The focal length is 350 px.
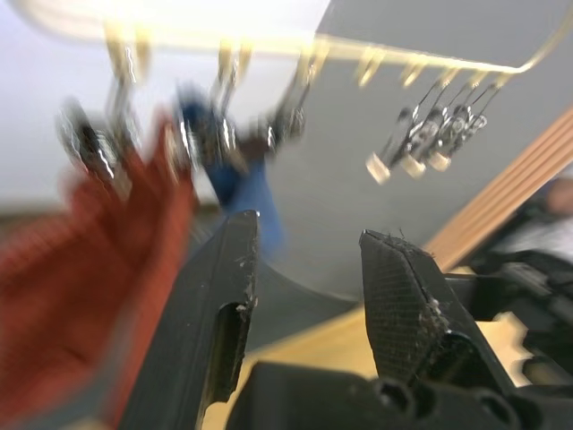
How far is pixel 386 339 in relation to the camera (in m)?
0.08

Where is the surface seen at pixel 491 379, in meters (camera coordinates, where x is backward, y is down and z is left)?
(-0.058, 0.027, -0.034)

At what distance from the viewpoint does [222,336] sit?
65 mm

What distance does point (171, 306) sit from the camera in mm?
65

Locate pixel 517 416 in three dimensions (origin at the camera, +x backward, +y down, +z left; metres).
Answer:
(-0.049, 0.029, -0.033)

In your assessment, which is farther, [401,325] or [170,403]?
[401,325]

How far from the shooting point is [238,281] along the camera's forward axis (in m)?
0.07

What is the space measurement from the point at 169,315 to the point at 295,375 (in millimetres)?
25

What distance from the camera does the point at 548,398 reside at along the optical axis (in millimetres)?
53

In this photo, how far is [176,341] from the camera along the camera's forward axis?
2.29 inches

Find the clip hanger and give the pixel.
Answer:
(269, 40)

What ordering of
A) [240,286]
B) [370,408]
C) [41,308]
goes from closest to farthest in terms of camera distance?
1. [370,408]
2. [240,286]
3. [41,308]

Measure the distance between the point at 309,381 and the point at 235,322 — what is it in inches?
0.79

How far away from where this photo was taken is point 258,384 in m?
0.05

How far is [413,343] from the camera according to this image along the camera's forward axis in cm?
7.0

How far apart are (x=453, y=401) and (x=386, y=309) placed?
0.108 ft

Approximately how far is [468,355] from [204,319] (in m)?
0.05
